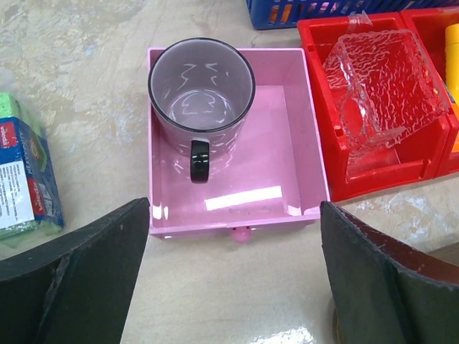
Compute the distance along the gripper's forward axis from the finger tips to the packaged green sponge at pixel x=10, y=164. I need it in cm. Roughly is fine.
8
Estimate the distance between the fingertips and the purple mug at pixel x=200, y=100. I need it in cm. Roughly is fine.
22
Distance, please: fingertips to the pink box at pixel x=230, y=192. I need it in cm. Roughly is fine.
19
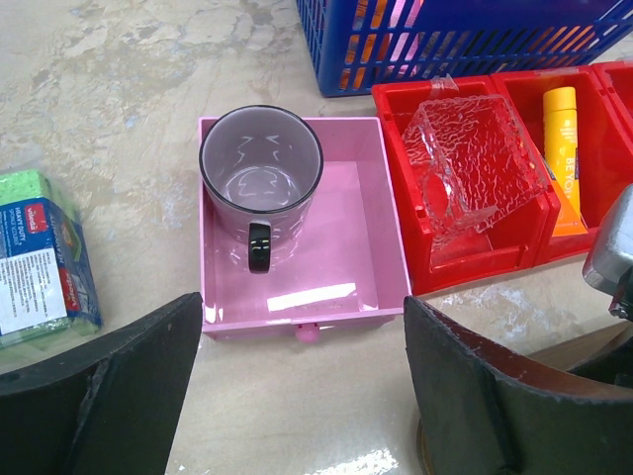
Compute the distance along the gripper's forward axis from the finger tips to the green-blue packet at pixel x=45, y=258. I need it in cm. Roughly is fine.
8
Estimate the distance between the fingertips and the purple mug at pixel x=259, y=173. I need it in cm. Roughly is fine.
23
Distance, please: fingertips to the pink box at pixel x=297, y=247. I need it in cm. Roughly is fine.
20
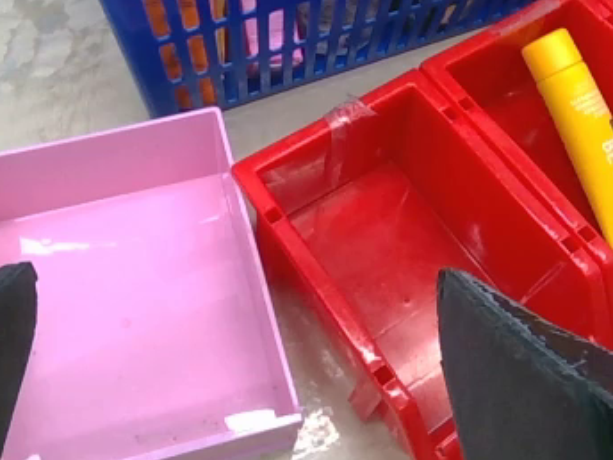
Compute the distance along the gripper's forward axis from the finger tips to the pink box at pixel x=118, y=325. I need it in cm. Roughly is fine.
11
